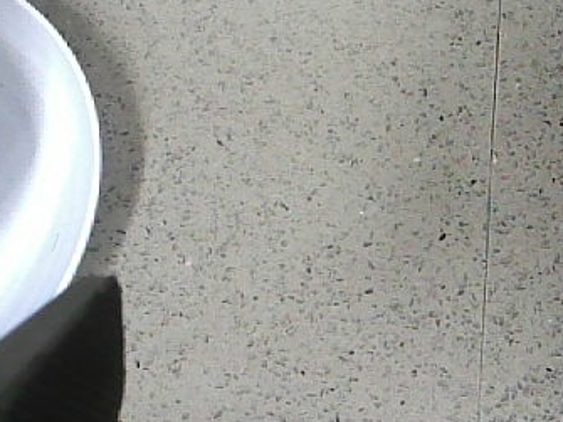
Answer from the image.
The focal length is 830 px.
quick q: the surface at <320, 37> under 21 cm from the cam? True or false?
False.
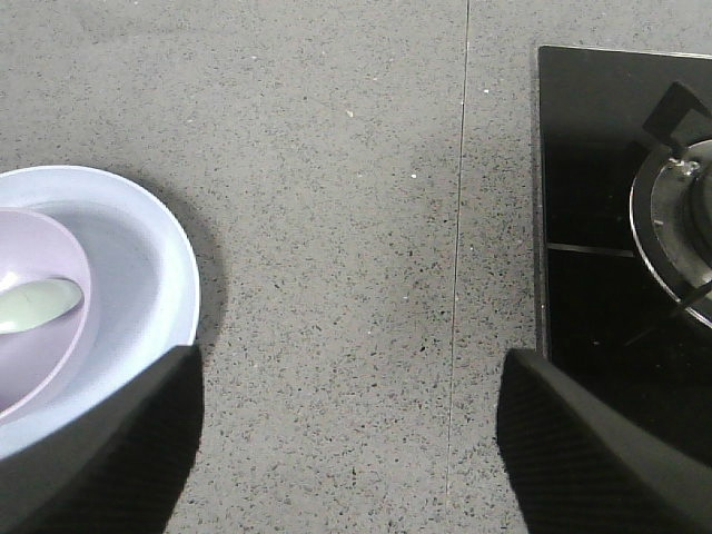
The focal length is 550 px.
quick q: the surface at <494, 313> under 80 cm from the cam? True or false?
True.
